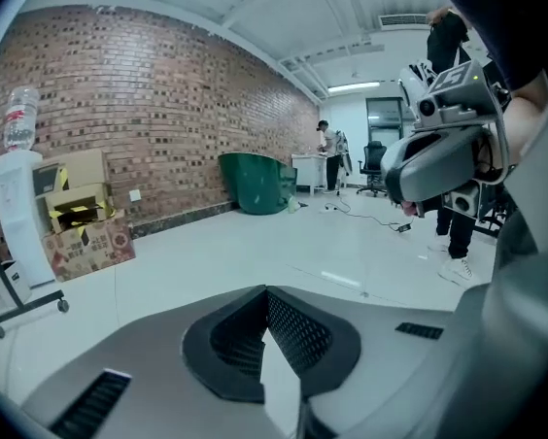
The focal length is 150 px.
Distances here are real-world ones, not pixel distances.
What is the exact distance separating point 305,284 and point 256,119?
2.255 meters

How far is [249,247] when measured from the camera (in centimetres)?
99.6

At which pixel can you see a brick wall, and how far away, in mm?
(153,111), 876 mm

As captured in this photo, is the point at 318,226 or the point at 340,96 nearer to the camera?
the point at 318,226

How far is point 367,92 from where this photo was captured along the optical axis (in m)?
2.932

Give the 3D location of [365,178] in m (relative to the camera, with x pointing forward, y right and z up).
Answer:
(3.737, 2.648, 1.148)

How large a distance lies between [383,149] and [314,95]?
7.436 ft

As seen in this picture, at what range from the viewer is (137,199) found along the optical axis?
986mm

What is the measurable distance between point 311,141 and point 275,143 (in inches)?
67.42

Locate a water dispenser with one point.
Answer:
(20,208)

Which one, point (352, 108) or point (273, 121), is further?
point (352, 108)

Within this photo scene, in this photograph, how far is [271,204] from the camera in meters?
1.632

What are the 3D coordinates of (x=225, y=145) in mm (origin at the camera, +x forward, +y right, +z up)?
(1622, -593, 919)

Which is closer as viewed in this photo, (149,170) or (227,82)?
(149,170)

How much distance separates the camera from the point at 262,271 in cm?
74.9

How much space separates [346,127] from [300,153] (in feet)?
6.302

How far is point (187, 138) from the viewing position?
48.14 inches

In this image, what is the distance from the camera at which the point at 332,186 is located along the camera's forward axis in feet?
10.128

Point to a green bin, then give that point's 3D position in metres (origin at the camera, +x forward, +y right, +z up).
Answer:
(256,184), at (1.444, -0.182, 0.360)

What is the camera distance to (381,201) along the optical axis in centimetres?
226.5
